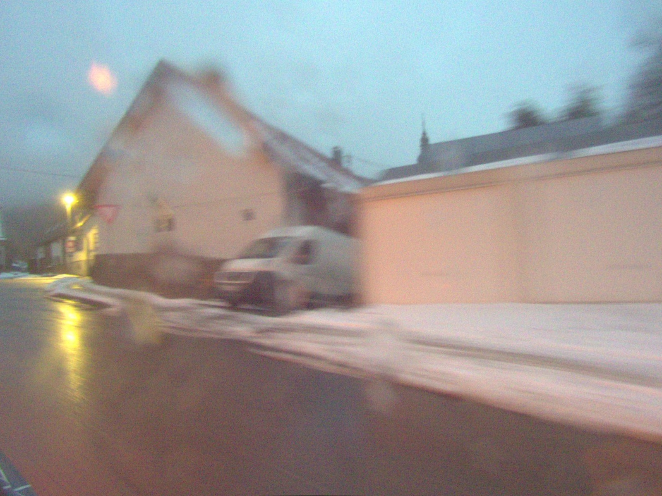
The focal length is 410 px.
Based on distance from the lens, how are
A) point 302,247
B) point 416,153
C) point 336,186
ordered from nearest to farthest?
point 416,153 < point 302,247 < point 336,186

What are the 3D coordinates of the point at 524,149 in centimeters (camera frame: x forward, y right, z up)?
(734, 338, 167)

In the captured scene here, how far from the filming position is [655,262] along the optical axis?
21.7 feet

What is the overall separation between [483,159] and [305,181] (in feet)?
31.3

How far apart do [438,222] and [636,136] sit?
10.9ft

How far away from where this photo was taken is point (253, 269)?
990 centimetres

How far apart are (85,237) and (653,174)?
130 feet

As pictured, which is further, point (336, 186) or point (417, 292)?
point (336, 186)

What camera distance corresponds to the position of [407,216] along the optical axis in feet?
26.7

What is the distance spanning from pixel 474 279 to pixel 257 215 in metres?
9.65

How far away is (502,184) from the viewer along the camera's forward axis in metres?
7.50

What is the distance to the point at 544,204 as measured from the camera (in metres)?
7.21

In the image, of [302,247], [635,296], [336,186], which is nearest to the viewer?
[635,296]

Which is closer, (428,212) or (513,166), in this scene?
(513,166)

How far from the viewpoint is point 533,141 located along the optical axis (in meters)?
7.24

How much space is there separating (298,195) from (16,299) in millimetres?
10063

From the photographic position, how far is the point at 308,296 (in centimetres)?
1095

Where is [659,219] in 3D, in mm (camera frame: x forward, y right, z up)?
(6593, 5083, 437)

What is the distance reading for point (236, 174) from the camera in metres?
15.9

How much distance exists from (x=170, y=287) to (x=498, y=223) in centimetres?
909

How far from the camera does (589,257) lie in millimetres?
6960

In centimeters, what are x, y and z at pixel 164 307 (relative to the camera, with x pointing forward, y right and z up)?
(991, -406, -142)
